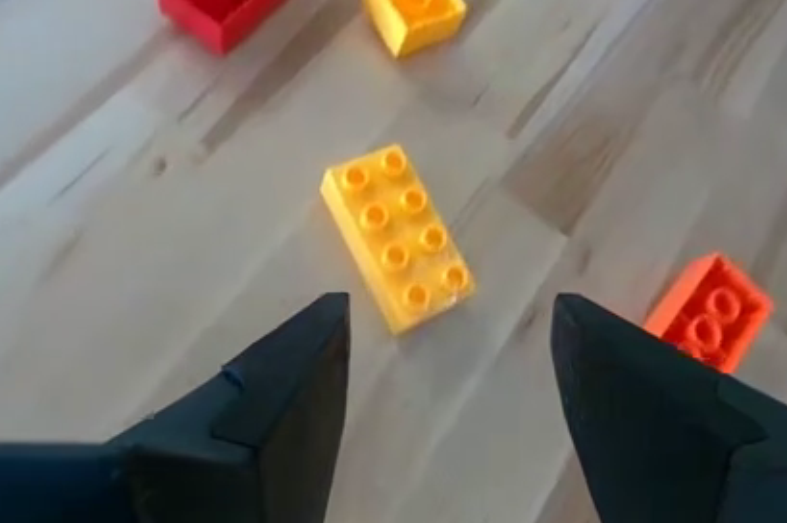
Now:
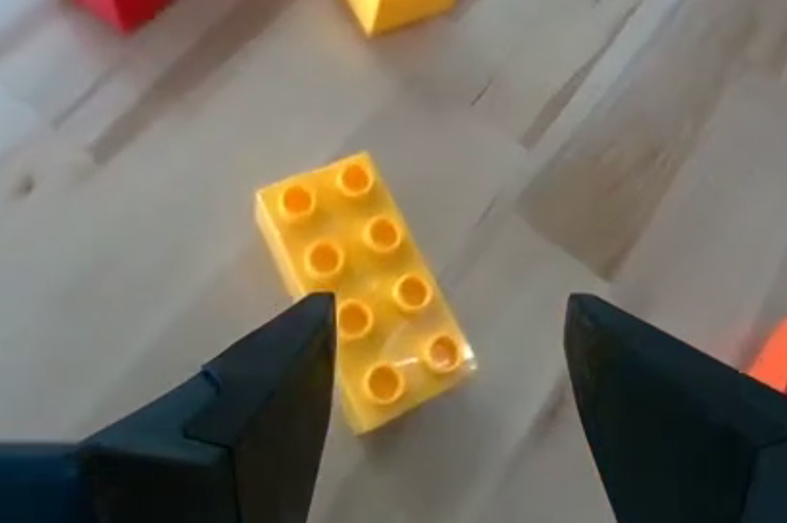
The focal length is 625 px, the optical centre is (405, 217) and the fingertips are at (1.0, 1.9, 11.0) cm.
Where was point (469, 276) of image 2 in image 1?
[469, 229]
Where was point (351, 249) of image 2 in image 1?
[392, 209]
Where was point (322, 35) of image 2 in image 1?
[361, 56]
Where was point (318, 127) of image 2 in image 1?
[360, 125]
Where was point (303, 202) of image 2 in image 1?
[359, 178]
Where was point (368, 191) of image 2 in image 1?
[402, 171]
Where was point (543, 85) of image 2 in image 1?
[523, 93]
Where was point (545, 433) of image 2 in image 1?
[522, 336]
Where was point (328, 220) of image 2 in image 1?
[376, 190]
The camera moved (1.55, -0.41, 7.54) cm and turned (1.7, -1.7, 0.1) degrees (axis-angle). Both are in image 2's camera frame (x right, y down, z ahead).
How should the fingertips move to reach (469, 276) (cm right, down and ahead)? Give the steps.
In image 1: (469, 229)
Lens distortion: small
Without the rotation = (469, 229) rotated by (-1.7, 1.7, -0.1) degrees = (488, 248)
Disparity in y = 248 − 276 = -28 px
Pixels from centre = 248 − 217 = 31 px
Depth = (focal length × move down − pixels from centre × move ahead) / disparity = (625 × (-0.41) − 31 × 7.54) / (-28) = (-256.25 − 233.74) / (-28) = -489.99 / (-28) = 17.5 cm
Right of the camera = (x − centre x) × depth / focal length = (469 − 405) × 17.5 / 625 = 1.8 cm
Down from the camera = (y − centre y) × depth / focal length = (276 − 217) × 17.5 / 625 = 1.7 cm
Offset = (right, down, depth) − fingertips = (1.8, 1.7, 17.5) − (1.0, 1.9, 11.0) = (0.8, -0.2, 6.5) cm
Would the fingertips close on that exact spot? no
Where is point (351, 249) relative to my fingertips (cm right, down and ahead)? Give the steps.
In image 1: (392, 209)
Lens distortion: small
Without the rotation = (392, 209) rotated by (-1.7, 1.7, -0.1) degrees = (411, 228)
Disparity in x = 411 − 351 = 60 px
Pixels from centre = 411 − 405 = 6 px
Depth = (focal length × move right − pixels from centre × move ahead) / disparity = (625 × 1.55 − 6 × 7.54) / 60 = (968.75 − 45.24) / 60 = 923.51 / 60 = 15.4 cm
Right of the camera = (x − centre x) × depth / focal length = (351 − 405) × 15.4 / 625 = -1.3 cm
Down from the camera = (y − centre y) × depth / focal length = (249 − 217) × 15.4 / 625 = 0.8 cm
Offset = (right, down, depth) − fingertips = (-1.3, 0.8, 15.4) − (1.0, 1.9, 11.0) = (-2.3, -1.1, 4.4) cm
Would the fingertips close on that exact spot? no
